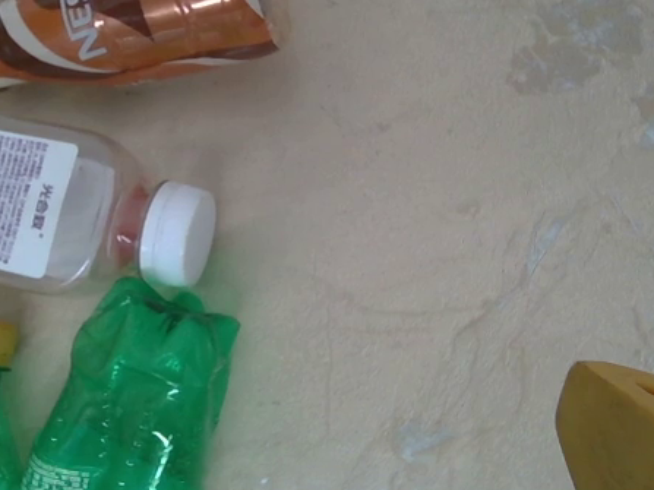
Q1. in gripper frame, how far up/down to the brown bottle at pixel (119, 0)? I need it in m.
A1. up: 0.037 meters

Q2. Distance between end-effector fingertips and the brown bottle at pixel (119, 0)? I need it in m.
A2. about 0.163 meters

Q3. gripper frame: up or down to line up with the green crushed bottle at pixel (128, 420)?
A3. down

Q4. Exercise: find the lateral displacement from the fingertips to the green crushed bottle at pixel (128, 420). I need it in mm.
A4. left: 49 millimeters

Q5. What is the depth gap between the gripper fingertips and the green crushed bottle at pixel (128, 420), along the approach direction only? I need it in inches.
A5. about 2.7 inches

